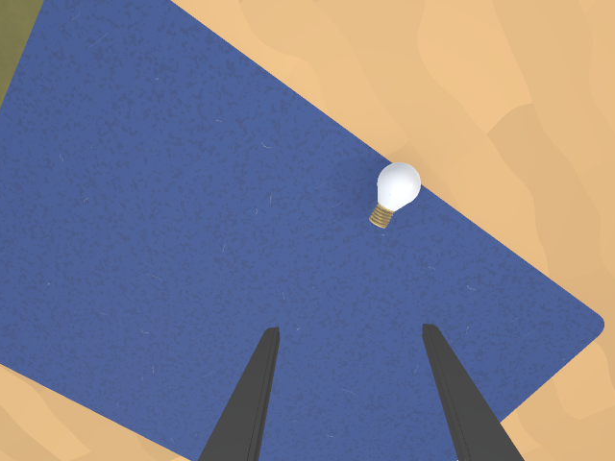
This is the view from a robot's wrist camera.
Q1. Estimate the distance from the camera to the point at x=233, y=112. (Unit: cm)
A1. About 24.9 centimeters.

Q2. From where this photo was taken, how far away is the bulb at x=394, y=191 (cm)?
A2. About 23.4 centimeters.

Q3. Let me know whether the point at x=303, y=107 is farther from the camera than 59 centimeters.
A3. No.

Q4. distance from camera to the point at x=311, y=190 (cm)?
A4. About 26.2 centimeters.

